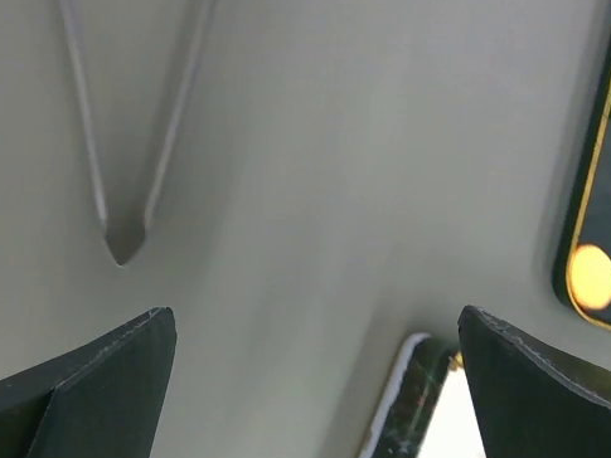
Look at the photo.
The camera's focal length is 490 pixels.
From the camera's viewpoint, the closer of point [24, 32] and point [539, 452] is point [539, 452].
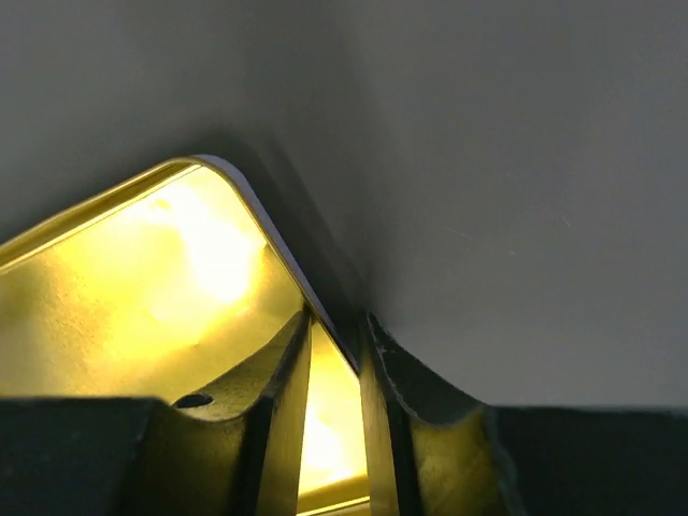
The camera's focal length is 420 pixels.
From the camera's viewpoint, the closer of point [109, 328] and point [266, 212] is point [266, 212].
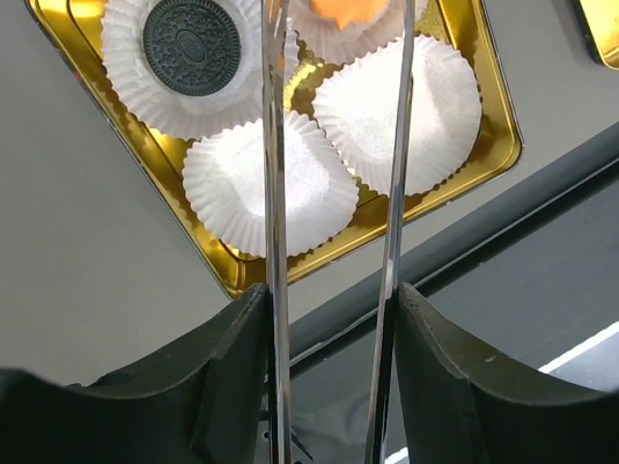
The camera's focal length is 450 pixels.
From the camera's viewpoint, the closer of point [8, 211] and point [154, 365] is point [154, 365].
